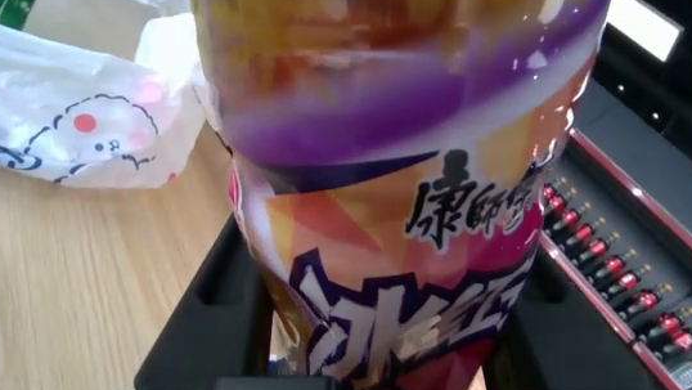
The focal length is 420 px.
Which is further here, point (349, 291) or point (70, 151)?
point (70, 151)

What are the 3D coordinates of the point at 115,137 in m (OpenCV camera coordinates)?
(-0.149, -0.037, 0.267)

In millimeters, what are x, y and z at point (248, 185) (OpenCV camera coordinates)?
(-16, -1, 70)

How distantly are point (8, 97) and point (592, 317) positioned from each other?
0.288 meters

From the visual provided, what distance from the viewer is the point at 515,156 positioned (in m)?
0.063

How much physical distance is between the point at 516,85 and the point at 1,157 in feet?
0.910

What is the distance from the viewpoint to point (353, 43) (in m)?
0.052

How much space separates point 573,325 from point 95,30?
40.7cm

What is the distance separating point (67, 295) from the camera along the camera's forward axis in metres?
0.226

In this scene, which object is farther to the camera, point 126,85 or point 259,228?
point 126,85

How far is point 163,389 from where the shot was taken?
6.6 centimetres

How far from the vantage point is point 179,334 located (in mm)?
75

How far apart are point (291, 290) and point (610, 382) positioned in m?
0.055

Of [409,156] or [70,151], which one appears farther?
[70,151]

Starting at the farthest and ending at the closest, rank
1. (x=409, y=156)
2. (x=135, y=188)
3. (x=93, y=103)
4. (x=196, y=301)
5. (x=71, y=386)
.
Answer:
(x=135, y=188) → (x=93, y=103) → (x=71, y=386) → (x=196, y=301) → (x=409, y=156)

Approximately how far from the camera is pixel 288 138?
2.37 inches

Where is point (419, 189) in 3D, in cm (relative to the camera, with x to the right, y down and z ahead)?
(1.1, -0.1, 6.2)

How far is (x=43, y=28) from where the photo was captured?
33.1 centimetres

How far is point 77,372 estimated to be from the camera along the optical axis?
0.203 meters

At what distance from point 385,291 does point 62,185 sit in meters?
0.283

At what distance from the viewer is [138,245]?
295 millimetres

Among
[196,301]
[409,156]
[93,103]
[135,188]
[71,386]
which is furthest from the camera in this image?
[135,188]
